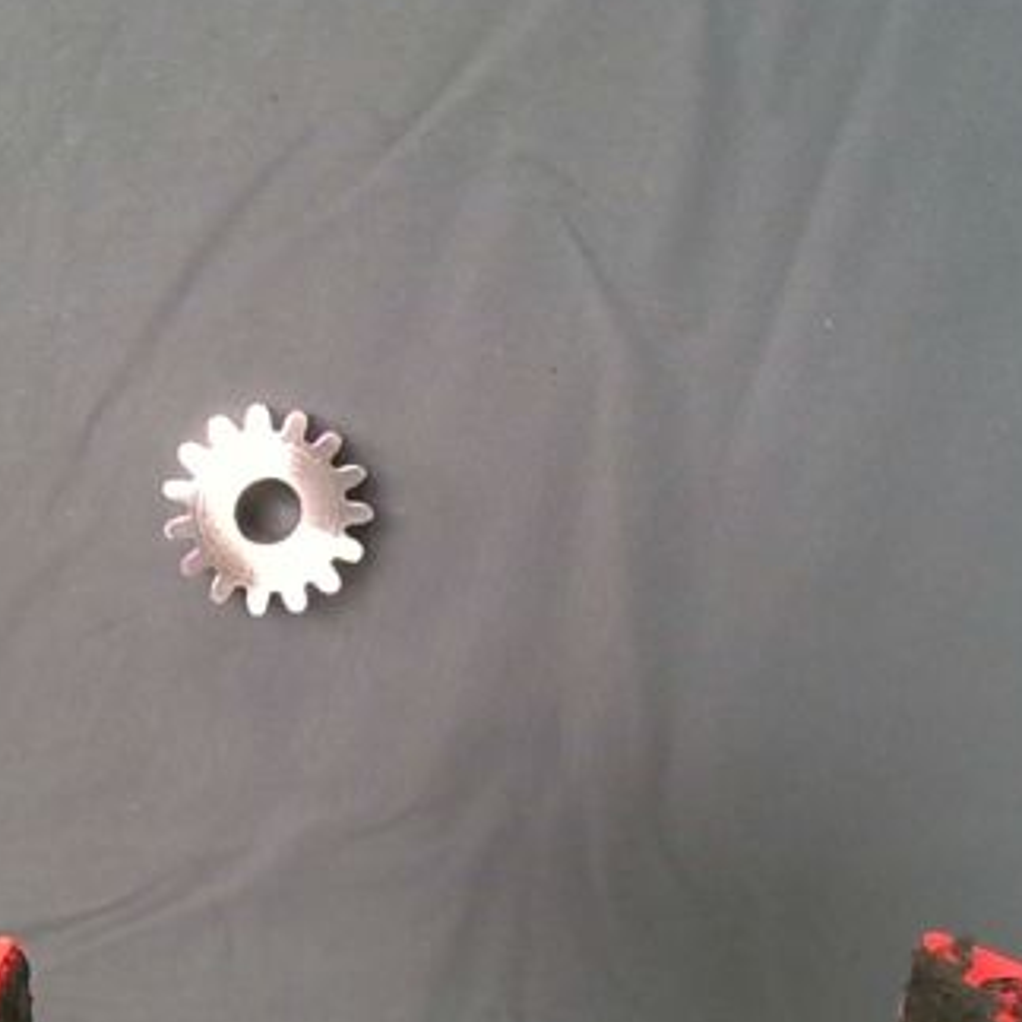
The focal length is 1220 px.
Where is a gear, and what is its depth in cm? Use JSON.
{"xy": [251, 460], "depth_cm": 29.5}
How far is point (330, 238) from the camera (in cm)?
31.4
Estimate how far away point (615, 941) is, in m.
0.348
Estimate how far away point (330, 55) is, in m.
0.308
